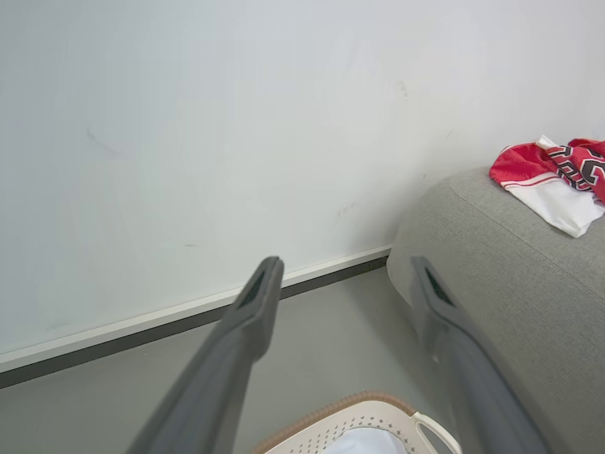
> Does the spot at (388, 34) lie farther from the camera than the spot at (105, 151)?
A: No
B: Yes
B: Yes
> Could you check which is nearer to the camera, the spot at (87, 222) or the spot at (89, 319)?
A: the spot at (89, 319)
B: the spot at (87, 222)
B: the spot at (87, 222)
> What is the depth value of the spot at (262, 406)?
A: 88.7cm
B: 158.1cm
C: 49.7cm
C: 49.7cm
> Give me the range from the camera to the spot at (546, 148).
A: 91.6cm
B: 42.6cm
B: 42.6cm
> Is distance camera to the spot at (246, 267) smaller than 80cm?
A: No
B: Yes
B: Yes
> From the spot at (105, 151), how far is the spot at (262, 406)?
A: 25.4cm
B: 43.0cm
B: 43.0cm
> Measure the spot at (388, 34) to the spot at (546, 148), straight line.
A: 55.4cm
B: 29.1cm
B: 29.1cm
